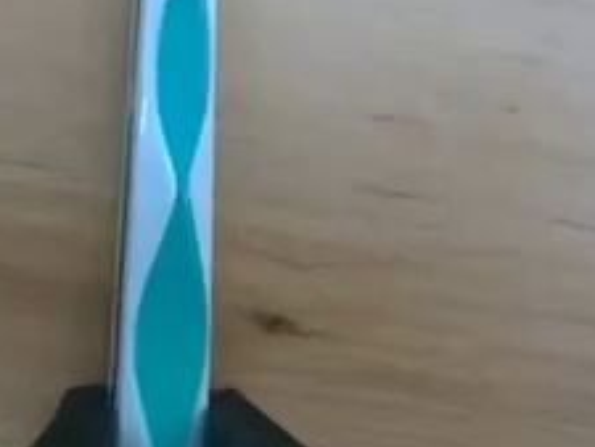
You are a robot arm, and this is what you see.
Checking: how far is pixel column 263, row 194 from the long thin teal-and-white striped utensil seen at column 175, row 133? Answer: Around 0.018 metres.
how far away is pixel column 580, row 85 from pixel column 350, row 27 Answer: Just about 0.030 metres.
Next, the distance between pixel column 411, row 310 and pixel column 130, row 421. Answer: Around 0.042 metres, point to point.
